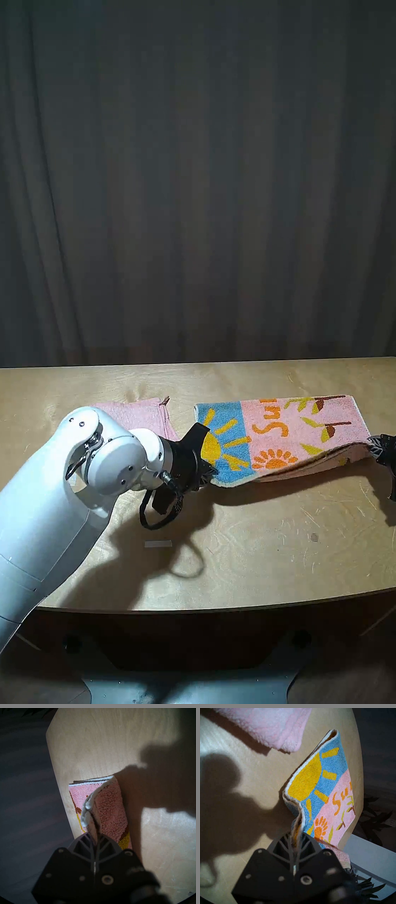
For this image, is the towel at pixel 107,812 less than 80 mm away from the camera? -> No.
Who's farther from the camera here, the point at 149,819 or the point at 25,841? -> point at 25,841
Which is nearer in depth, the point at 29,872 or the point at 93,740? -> point at 93,740
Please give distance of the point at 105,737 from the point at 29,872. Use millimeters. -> 1345
